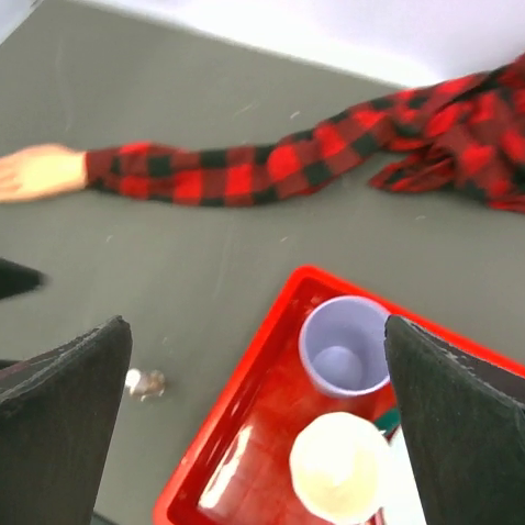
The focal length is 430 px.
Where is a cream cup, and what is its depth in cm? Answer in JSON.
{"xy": [337, 467], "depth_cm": 35.8}
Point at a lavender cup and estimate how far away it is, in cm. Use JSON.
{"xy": [344, 346], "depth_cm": 45.4}
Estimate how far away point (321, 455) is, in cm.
35.7
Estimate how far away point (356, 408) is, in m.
0.473
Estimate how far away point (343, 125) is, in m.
0.587
